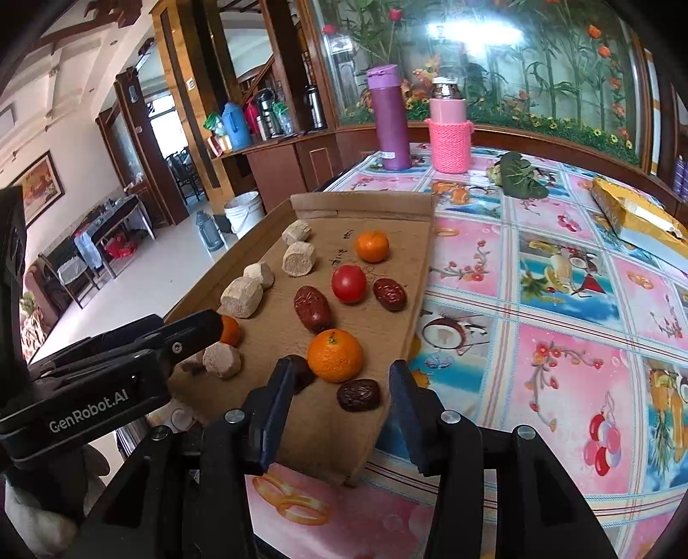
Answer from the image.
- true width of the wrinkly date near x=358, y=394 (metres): 0.027
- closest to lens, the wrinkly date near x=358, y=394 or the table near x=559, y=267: wrinkly date
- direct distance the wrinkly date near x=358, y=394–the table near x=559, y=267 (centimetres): 24.5
